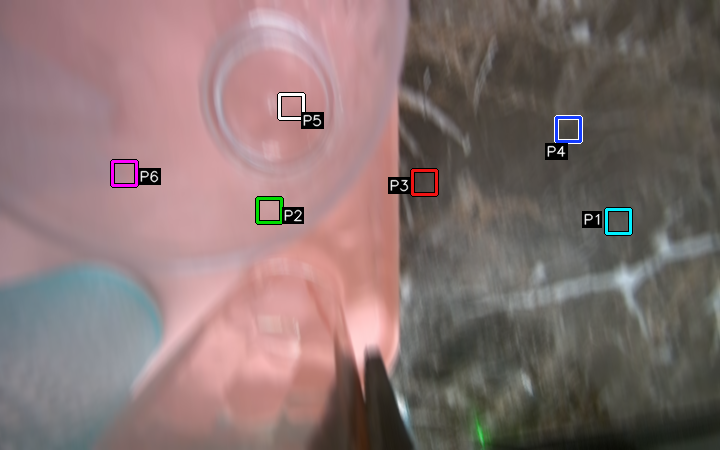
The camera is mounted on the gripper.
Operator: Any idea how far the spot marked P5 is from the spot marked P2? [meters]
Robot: 0.045 m
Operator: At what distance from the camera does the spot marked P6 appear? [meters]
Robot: 0.110 m
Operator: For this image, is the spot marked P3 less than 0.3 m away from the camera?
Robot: Yep
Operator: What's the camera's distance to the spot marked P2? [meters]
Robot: 0.119 m
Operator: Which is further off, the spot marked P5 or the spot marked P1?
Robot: The spot marked P1
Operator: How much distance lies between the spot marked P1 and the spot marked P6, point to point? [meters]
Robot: 0.250 m
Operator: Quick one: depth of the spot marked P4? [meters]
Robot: 0.126 m
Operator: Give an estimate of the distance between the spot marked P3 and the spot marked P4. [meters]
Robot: 0.076 m
